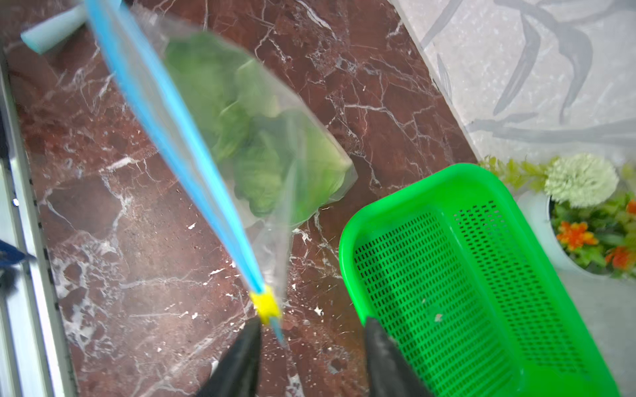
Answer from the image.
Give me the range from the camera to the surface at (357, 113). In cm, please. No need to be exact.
Close to 42 centimetres.

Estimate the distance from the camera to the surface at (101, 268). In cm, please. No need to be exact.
Approximately 31 centimetres.

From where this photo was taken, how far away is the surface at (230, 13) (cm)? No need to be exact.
It's roughly 43 centimetres from the lens.

